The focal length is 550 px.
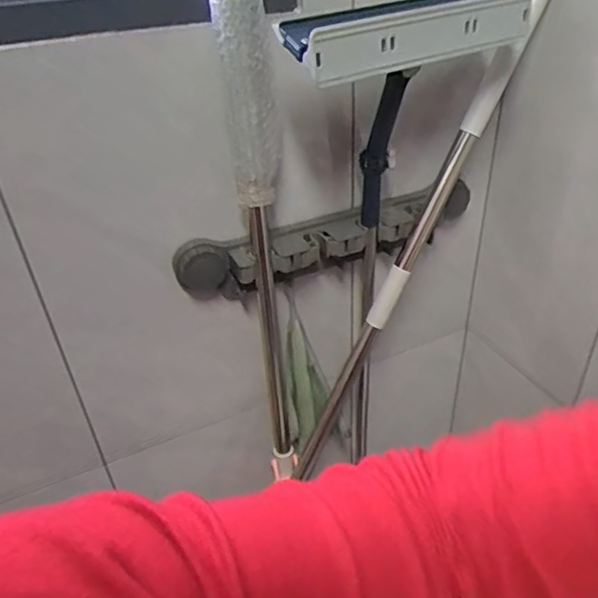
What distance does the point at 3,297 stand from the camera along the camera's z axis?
1.989 feet

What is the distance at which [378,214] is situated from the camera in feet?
2.43

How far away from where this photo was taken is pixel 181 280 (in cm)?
69.5

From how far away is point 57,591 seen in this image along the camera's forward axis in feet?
0.60

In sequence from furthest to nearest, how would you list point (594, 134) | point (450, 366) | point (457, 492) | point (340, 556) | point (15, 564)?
point (450, 366) → point (594, 134) → point (457, 492) → point (340, 556) → point (15, 564)

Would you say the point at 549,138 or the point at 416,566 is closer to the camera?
the point at 416,566

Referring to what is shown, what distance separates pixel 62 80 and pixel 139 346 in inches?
14.71

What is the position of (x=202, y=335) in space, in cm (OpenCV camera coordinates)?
(-13.7, 5.2, 78.4)

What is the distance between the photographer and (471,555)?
0.26 m

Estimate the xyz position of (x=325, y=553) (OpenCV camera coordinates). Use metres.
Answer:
(0.011, 0.108, 0.236)

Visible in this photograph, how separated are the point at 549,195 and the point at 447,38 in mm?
304

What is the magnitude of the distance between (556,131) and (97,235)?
0.59 meters

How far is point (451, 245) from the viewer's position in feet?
2.93

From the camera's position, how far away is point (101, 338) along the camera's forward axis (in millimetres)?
696

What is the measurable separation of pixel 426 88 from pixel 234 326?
414 millimetres

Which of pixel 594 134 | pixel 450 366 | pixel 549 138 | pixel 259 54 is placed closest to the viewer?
pixel 259 54

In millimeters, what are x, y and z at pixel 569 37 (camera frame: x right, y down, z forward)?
(326, -315, 667)

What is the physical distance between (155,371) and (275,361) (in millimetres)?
172

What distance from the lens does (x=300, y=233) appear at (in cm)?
72.5

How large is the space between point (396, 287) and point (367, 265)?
0.186ft

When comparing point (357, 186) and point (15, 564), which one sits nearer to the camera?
point (15, 564)

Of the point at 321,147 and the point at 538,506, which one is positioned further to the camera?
the point at 321,147

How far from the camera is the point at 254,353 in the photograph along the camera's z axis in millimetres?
850
